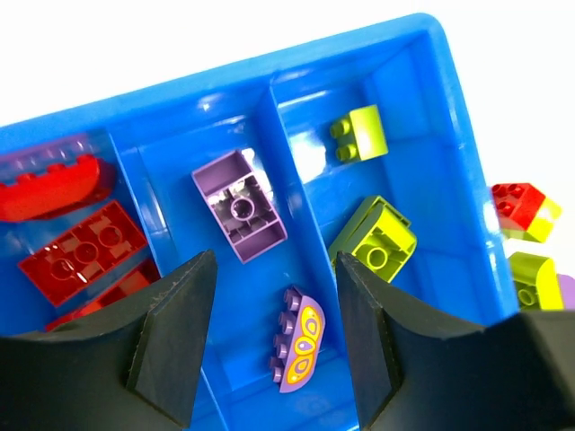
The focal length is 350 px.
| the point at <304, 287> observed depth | 24 centimetres |
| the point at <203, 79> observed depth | 15 centimetres |
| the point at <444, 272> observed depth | 23 centimetres |
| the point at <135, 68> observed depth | 22 centimetres |
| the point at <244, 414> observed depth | 21 centimetres |
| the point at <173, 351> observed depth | 10 centimetres |
